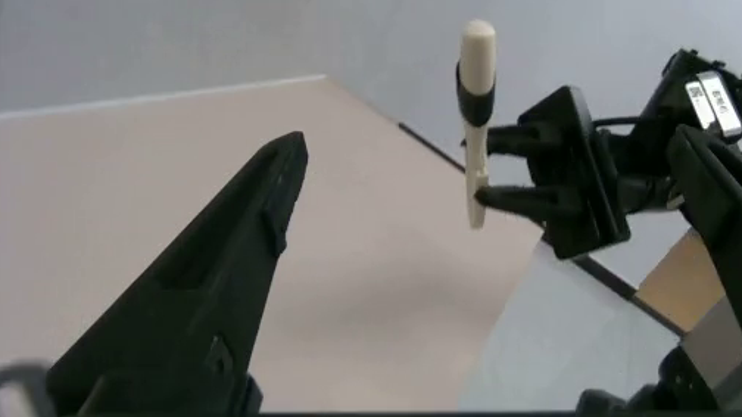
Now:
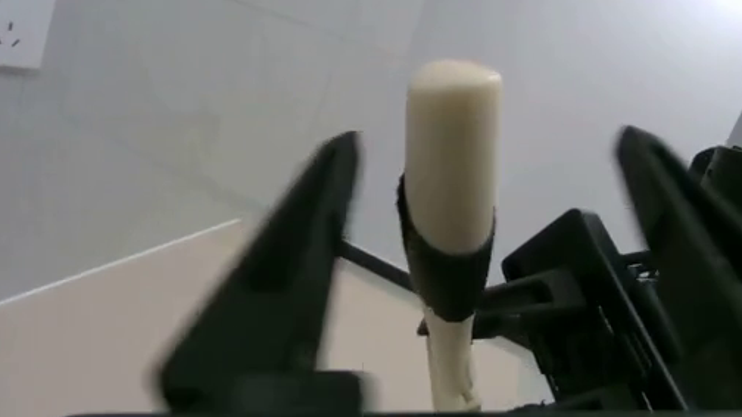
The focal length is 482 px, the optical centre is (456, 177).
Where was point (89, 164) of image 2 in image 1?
[227, 1]
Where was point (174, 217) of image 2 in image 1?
[280, 62]
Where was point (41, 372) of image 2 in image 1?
[194, 146]
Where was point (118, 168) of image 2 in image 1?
[246, 9]
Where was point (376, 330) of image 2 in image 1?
[430, 183]
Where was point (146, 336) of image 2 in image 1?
[259, 143]
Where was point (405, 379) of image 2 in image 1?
[448, 221]
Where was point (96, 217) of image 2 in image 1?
[227, 47]
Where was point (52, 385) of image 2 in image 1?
[201, 156]
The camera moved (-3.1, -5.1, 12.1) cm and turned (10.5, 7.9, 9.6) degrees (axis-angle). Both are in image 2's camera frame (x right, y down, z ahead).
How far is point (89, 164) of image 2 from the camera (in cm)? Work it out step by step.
In image 1: (227, 1)
Lens distortion: small
With the camera's turn undone = (227, 1) rotated by (-10.5, -7.9, -9.6) degrees = (131, 132)
Disparity in x = 131 − 89 = 42 px
Pixels from centre = 131 − 456 = -325 px
Depth = (focal length × move right − pixels from centre × move ahead) ÷ disparity = (482 × (-3.1) − (-325) × 12.1) ÷ 42 = (-1494.2 − (-3932.5)) ÷ 42 = 2438.3 ÷ 42 = 58.1 cm
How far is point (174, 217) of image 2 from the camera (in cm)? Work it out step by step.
In image 1: (280, 62)
Lens distortion: small
With the camera's turn undone = (280, 62) rotated by (-10.5, -7.9, -9.6) degrees = (195, 185)
Disparity in y = 185 − 217 = -32 px
Pixels from centre = 185 − 177 = 8 px
Depth = (focal length × move down − pixels from centre × move ahead) ÷ disparity = (482 × (-5.1) − 8 × 12.1) ÷ (-32) = (-2458.2 − 96.8) ÷ (-32) = -2555 ÷ (-32) = 79.8 cm
